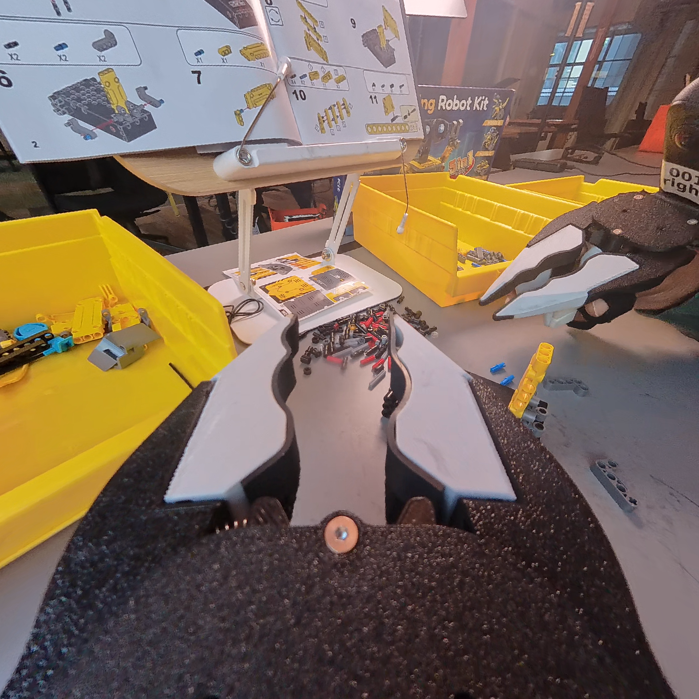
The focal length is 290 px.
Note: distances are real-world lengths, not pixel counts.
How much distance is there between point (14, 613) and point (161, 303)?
0.666 feet

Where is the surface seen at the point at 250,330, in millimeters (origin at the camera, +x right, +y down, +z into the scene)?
(-108, -21, 321)

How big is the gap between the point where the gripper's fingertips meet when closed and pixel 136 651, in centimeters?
12.9

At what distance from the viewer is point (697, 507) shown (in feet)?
0.612

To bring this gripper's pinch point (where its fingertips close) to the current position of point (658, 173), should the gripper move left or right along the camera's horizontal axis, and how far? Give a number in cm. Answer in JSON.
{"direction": "right", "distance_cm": 90.5}

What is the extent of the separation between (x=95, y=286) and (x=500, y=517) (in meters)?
0.441

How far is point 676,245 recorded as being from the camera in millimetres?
210

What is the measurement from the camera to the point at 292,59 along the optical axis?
237 mm

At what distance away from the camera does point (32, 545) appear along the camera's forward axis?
0.142 m

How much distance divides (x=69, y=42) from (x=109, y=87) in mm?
22

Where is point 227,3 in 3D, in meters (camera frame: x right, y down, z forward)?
(-0.080, -0.227, 0.192)

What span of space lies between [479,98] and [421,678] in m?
0.696

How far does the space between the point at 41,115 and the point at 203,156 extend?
0.267 ft

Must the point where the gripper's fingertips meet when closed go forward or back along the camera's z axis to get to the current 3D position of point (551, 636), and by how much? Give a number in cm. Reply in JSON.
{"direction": "back", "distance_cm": 11.1}

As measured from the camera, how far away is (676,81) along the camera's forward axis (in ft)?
13.054

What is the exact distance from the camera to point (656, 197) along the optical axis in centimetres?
23.7

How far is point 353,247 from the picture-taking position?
52.8 centimetres

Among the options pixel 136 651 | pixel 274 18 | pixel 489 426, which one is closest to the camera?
pixel 136 651

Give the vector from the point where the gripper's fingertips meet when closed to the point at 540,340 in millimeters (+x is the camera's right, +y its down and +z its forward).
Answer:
(208, 5, 167)

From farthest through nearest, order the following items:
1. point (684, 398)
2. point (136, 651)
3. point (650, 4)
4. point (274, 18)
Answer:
point (650, 4) > point (684, 398) > point (274, 18) > point (136, 651)

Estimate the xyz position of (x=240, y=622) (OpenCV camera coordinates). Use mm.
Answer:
(-16, 39, 42)

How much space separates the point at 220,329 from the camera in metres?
0.180

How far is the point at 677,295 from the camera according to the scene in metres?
0.249

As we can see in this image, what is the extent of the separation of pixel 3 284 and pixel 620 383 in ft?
1.964

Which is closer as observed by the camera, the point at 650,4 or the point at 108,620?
the point at 108,620

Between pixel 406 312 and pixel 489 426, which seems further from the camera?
pixel 406 312
